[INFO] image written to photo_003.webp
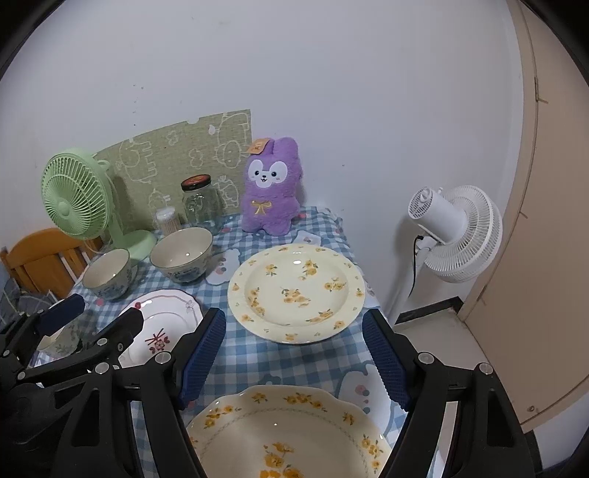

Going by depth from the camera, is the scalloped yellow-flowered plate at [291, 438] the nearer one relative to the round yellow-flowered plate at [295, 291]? yes
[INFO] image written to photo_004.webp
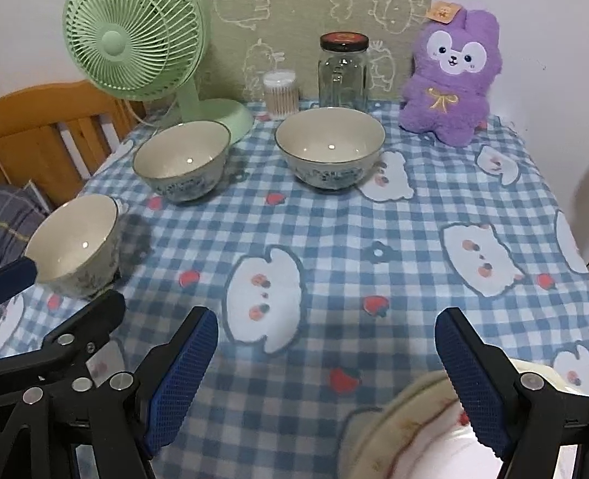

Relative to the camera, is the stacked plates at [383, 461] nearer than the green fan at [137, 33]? yes
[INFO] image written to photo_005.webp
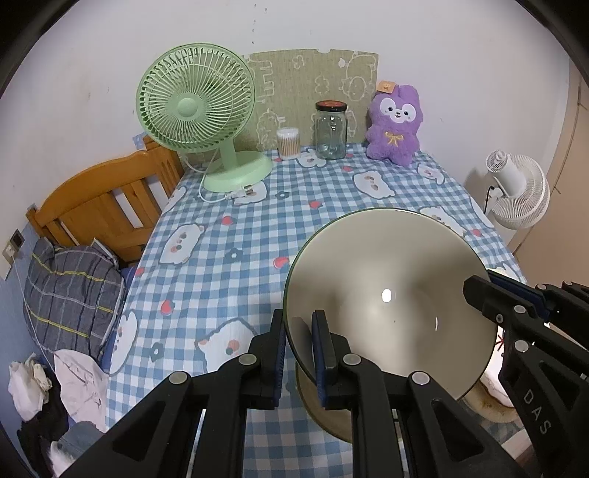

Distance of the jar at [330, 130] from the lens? approximately 44.1 cm
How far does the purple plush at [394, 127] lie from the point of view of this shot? approximately 43.1 cm
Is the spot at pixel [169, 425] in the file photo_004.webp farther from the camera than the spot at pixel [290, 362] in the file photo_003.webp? no
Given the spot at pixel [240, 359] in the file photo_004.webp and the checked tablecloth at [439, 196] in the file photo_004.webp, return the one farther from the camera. the checked tablecloth at [439, 196] in the file photo_004.webp
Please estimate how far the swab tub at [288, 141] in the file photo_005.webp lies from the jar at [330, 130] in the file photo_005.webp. approximately 10.3 cm
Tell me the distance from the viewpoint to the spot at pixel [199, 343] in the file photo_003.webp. approximately 8.2 cm
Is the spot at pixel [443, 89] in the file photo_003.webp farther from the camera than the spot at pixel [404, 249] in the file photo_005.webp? yes
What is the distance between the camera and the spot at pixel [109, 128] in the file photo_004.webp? approximately 66.7 cm
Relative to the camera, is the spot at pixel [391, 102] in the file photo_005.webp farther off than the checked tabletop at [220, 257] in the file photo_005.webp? yes
